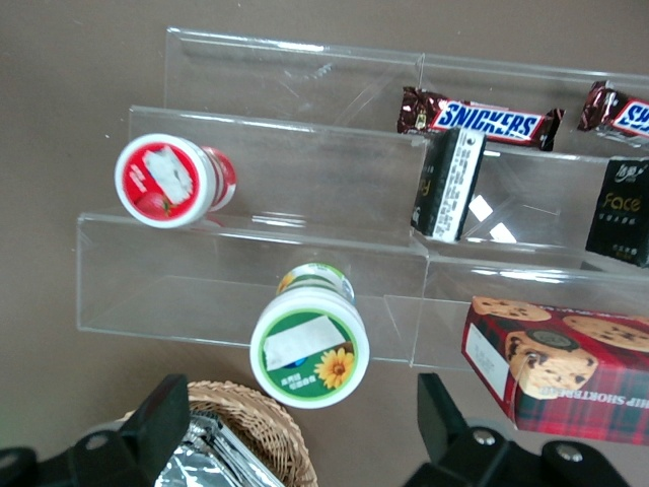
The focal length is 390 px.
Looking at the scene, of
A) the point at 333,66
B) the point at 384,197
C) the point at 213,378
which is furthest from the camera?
the point at 213,378

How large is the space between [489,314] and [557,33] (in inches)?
12.20

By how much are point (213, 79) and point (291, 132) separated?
13.4 centimetres

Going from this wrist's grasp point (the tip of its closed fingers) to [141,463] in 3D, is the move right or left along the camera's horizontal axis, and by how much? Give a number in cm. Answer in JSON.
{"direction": "left", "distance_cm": 4.1}

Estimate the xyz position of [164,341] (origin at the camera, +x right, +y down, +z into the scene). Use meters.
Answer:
(-0.179, 0.106, 0.424)

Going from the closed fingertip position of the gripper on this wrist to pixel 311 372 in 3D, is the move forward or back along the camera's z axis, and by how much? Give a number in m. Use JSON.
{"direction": "forward", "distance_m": 0.025}

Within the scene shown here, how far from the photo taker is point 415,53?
377 millimetres

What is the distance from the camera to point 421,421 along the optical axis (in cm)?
13.1

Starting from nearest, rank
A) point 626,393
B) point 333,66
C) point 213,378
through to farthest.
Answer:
point 626,393
point 333,66
point 213,378

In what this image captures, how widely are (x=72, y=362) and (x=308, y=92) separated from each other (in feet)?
1.27

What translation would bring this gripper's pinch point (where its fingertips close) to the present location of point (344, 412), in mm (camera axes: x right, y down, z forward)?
(26, 135, 280)

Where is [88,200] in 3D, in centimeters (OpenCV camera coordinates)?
(-24.8, -4.5, 40.0)

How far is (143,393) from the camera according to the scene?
433 millimetres

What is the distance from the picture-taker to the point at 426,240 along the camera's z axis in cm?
27.6

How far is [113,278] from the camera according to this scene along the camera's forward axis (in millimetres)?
259

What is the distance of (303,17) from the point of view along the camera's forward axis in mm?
371

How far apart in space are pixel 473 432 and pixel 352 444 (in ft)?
1.28

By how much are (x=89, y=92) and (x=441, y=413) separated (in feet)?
1.41

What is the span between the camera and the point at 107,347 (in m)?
0.42

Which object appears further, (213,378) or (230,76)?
(213,378)

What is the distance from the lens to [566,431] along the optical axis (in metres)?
0.19

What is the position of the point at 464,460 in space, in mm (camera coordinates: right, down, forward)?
(31, 49, 87)

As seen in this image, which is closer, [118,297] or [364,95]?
[118,297]

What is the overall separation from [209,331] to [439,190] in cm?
18.1

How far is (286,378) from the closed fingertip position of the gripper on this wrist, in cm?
2.9

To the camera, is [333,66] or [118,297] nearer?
[118,297]

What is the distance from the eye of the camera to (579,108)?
38.5 centimetres
